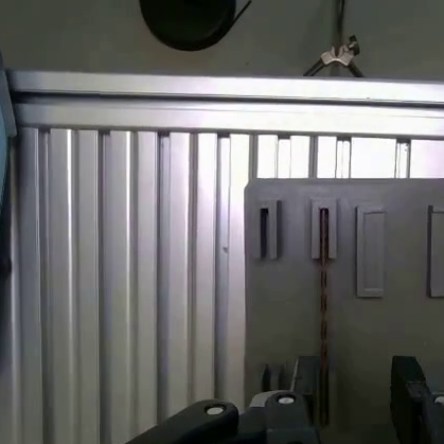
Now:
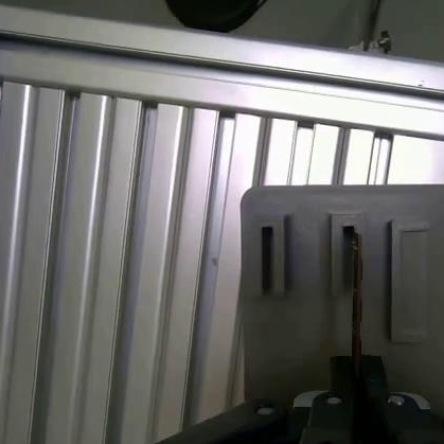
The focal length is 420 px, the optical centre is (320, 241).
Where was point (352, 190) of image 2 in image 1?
[326, 181]
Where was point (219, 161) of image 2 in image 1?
[221, 172]
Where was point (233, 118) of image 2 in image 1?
[228, 137]
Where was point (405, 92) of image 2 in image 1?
[356, 103]
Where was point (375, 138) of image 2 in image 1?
[338, 141]
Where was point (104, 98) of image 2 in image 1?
[128, 132]
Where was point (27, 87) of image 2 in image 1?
[68, 131]
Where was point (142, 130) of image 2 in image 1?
[159, 154]
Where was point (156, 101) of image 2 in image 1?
[168, 130]
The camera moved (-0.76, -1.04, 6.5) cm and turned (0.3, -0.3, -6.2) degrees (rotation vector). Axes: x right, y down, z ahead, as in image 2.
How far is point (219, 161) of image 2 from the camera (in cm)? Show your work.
Same point in image 1: (221, 172)
Lens distortion: small
Corrected for the turn = (221, 172) rotated by (-0.3, 0.3, 6.2) degrees = (231, 164)
Disparity in x = 231 - 219 = 12 px
Pixels from centre = 231 - 320 = -89 px
Depth = (focal length × move right - pixels from centre × move ahead) / disparity = (420 × (-0.76) - (-89) × 6.5) / 12 = (-319.2 - (-578.5)) / 12 = 259.3 / 12 = 21.6 cm
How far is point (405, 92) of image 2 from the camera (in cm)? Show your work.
Same point in image 1: (356, 103)
Lens distortion: small
Corrected for the turn = (356, 103) rotated by (-0.3, 0.3, 6.2) degrees = (373, 110)
Disparity in x = 373 - 405 = -32 px
Pixels from centre = 373 - 320 = 53 px
Depth = (focal length × move right - pixels from centre × move ahead) / disparity = (420 × (-0.76) - 53 × 6.5) / (-32) = (-319.2 - 344.5) / (-32) = -663.7 / (-32) = 20.7 cm
